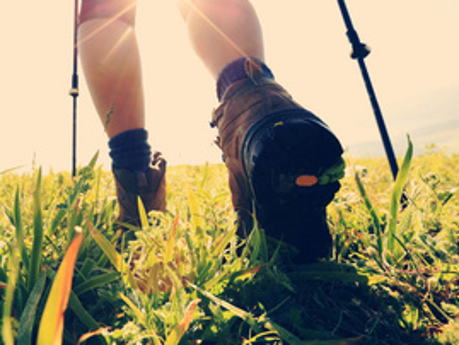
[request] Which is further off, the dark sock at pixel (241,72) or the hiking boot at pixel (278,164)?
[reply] Probably the dark sock.
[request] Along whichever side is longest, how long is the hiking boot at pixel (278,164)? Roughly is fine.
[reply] I'd say 29 cm.
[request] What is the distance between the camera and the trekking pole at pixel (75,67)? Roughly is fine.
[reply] I'd estimate 120 cm.
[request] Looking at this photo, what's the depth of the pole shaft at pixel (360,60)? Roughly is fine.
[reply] The camera is 86 cm from the pole shaft at pixel (360,60).
